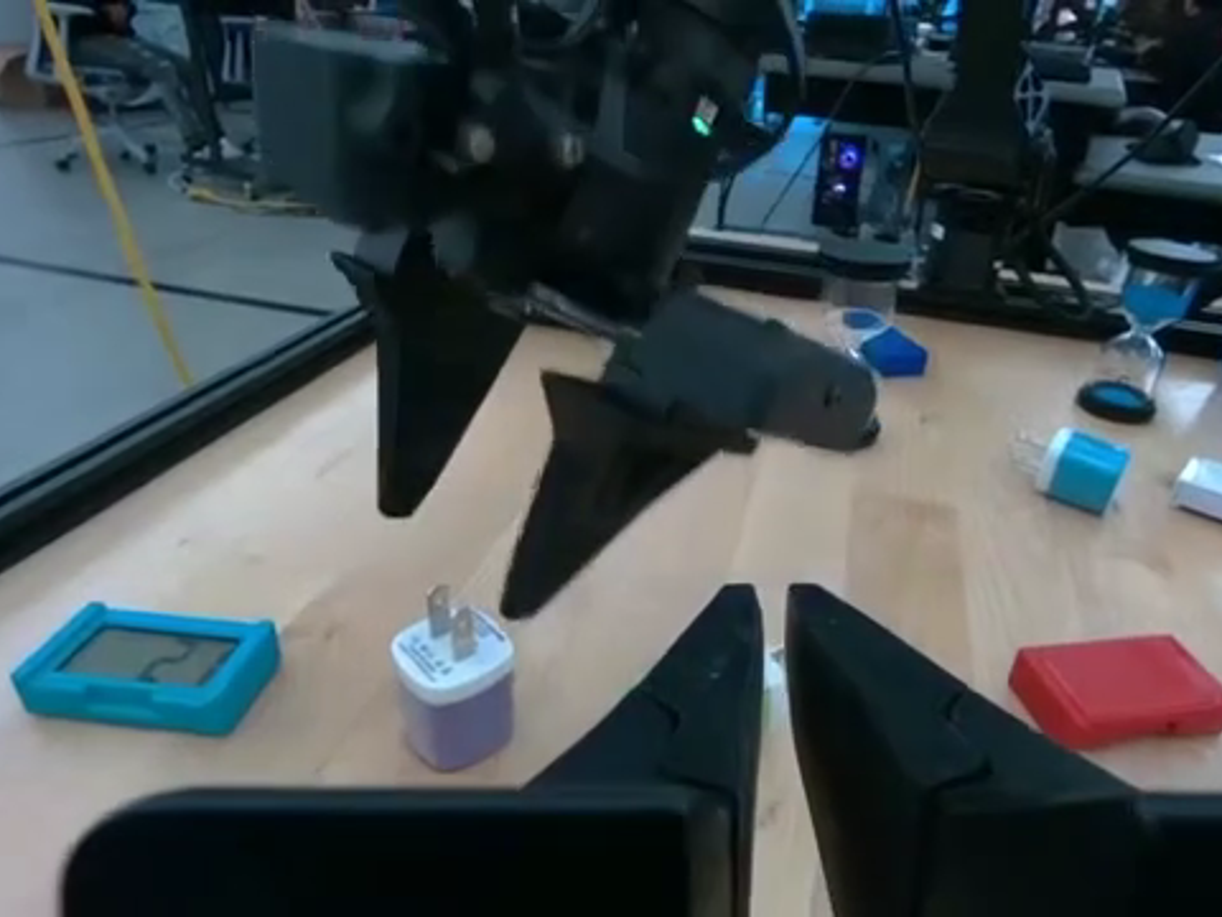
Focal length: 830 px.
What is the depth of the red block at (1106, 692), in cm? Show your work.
Real span ≈ 6.6 cm
Edges: (1021, 701), (1219, 681)
Apparent span = √((1219 − 1021)² + (701 − 681)²) = 199 px
Distance from the camera = focal length × real span ÷ apparent span = 830 × 6.6 ÷ 199 = 27.5 cm
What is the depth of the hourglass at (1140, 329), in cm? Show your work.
Real span ≈ 10.4 cm
Edges: (1107, 419), (1174, 243)
Apparent span = √((1174 − 1107)² + (419 − 243)²) = 188 px
Distance from the camera = focal length × real span ÷ apparent span = 830 × 10.4 ÷ 188 = 45.9 cm
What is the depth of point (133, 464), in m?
0.353
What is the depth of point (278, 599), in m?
0.297
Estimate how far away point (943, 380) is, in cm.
52.3
